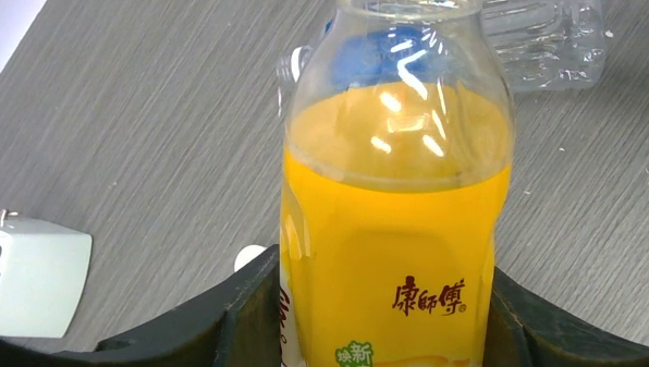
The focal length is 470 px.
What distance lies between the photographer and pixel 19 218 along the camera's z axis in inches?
18.19

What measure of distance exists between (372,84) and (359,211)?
0.067 feet

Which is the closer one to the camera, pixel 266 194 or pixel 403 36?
pixel 403 36

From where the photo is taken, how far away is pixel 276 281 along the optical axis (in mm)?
122

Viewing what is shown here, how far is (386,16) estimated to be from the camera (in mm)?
71

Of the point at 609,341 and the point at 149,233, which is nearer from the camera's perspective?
the point at 609,341

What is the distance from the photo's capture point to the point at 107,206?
445 millimetres

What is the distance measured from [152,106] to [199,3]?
0.335ft

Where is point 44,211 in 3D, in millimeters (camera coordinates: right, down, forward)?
(-266, 28, 481)

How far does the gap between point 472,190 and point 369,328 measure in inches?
1.24

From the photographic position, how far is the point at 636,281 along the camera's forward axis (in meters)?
0.25

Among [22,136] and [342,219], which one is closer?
[342,219]

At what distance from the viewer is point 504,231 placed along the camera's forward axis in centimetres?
28.8

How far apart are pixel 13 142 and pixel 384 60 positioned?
555 millimetres

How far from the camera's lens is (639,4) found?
0.913 feet

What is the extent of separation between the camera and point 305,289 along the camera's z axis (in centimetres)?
9.1

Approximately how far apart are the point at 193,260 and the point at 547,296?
0.880 ft

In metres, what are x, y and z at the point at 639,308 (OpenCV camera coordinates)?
(0.180, 0.072, 0.247)

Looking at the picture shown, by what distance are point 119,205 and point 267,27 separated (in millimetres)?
203

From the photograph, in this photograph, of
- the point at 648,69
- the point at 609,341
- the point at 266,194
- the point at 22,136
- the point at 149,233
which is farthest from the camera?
the point at 22,136

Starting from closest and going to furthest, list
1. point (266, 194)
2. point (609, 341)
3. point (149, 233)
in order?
point (609, 341)
point (266, 194)
point (149, 233)

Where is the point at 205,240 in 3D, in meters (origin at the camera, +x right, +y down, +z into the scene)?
(-0.094, 0.046, 0.390)

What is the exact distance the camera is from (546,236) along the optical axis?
27.7 centimetres
